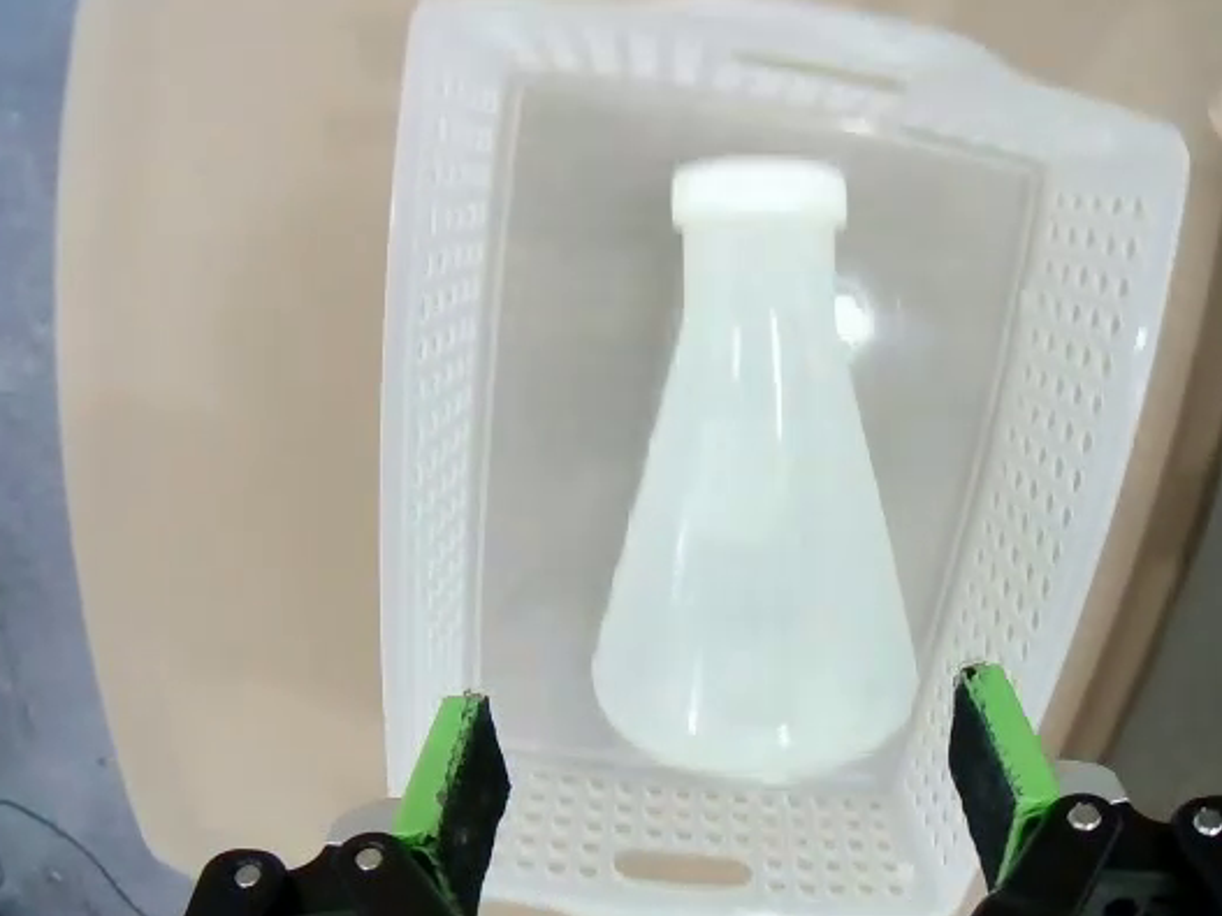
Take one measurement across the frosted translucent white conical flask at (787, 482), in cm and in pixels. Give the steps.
Physical span: about 17.4 cm
Edge pixels: (738, 776), (839, 172)
Span in pixels = sqrt((839 - 738)^2 + (776 - 172)^2) = 612 px
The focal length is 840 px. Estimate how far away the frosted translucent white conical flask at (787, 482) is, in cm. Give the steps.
Distance = focal length * physical span / span in pixels = 840 * 17.4 / 612 = 23.9 cm
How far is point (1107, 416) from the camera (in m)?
0.226
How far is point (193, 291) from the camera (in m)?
0.272
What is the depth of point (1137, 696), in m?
0.333
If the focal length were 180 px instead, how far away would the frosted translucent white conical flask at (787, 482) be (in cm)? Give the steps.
Distance = focal length * physical span / span in pixels = 180 * 17.4 / 612 = 5.1 cm
